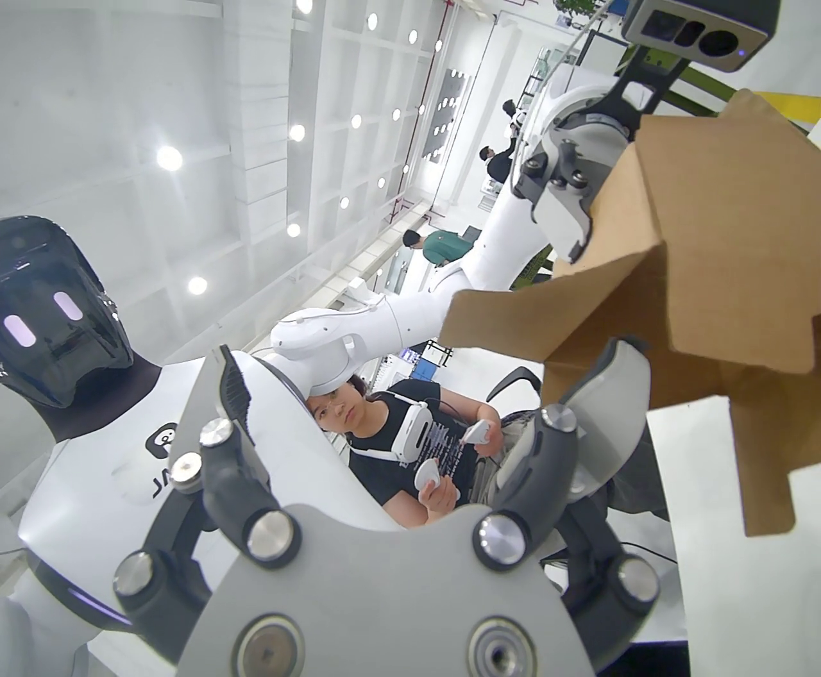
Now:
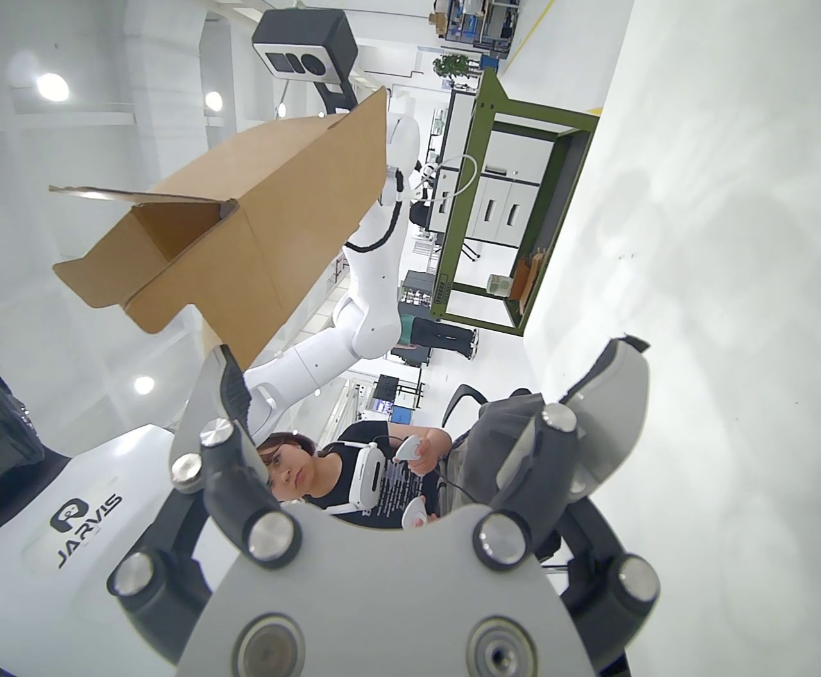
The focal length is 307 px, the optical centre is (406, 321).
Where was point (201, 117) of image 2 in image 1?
[288, 19]
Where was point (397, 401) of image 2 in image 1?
[425, 354]
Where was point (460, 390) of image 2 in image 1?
[517, 372]
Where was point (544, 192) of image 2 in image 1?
hidden
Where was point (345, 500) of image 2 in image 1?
[387, 448]
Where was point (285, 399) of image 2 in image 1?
[368, 353]
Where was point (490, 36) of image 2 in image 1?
out of view
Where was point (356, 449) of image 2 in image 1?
[407, 404]
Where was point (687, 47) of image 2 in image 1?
out of view
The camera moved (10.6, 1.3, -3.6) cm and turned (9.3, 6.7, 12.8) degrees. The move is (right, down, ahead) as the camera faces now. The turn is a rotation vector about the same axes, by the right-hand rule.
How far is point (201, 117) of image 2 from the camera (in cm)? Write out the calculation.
Same point in image 1: (288, 19)
Lens distortion: too large to triangulate
Depth ≈ 353.5 cm
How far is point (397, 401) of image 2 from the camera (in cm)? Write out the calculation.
Same point in image 1: (425, 354)
Lens distortion: small
With the camera's turn undone = (425, 354) rotated by (-9.3, -6.7, -12.8) degrees = (402, 404)
Shift in x = 402 - 397 = 5 px, too small to triangulate
Depth ≈ 533.4 cm
